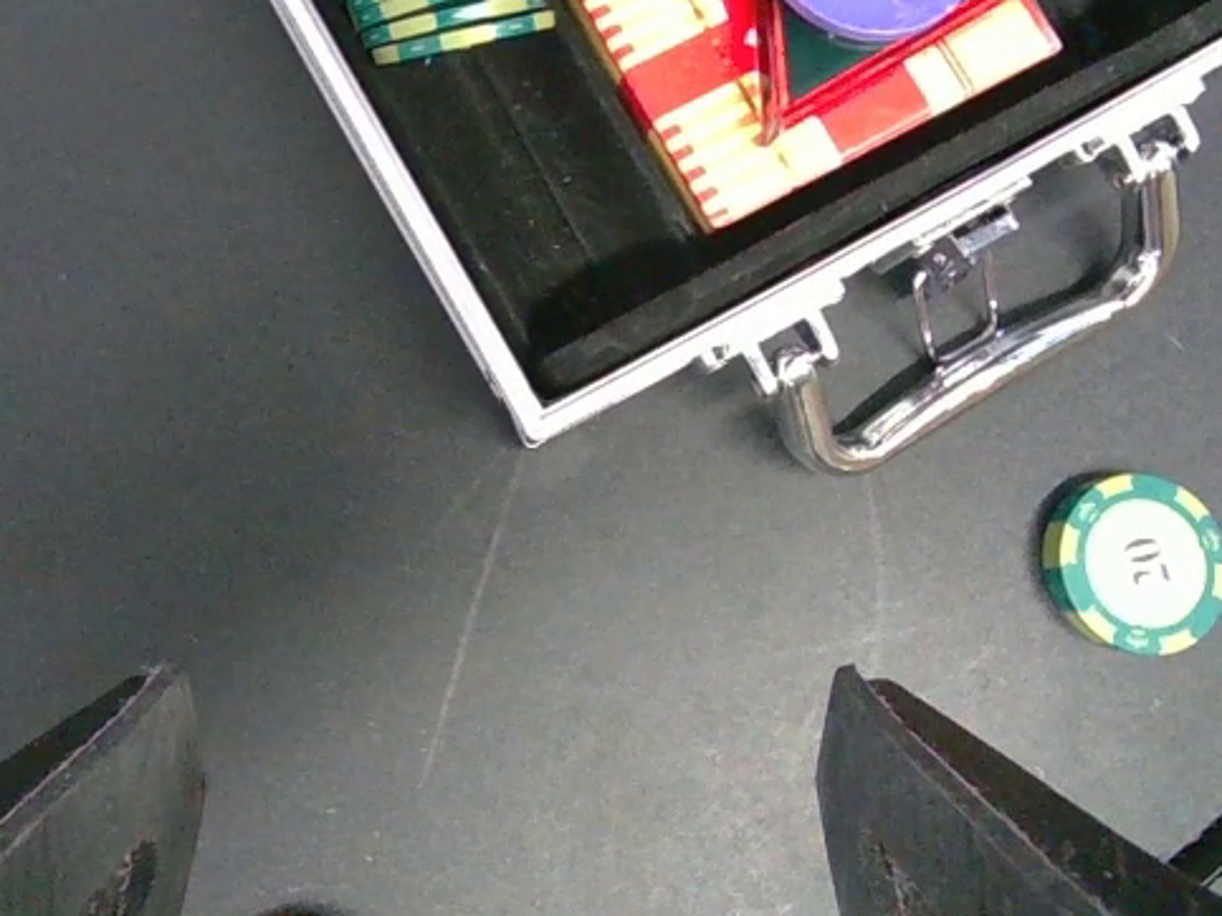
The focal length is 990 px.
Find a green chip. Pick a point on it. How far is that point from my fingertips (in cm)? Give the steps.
Where the fingertips would meet: pixel (510, 731), depth ≈ 9.6 cm
Green chip: pixel (1134, 563), depth ≈ 21.8 cm
Forward = object depth - fingertip depth = 21.8 - 9.6 = 12.2 cm
Right of the fingertips ≈ 13.9 cm
Down from the fingertips ≈ 0.5 cm
Straight-line distance = √(forward² + right² + down²) = √(12.2² + 13.9² + 0.5²) = 18.5 cm
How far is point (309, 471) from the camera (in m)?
0.218
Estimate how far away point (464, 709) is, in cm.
21.2
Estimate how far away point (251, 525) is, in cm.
21.6
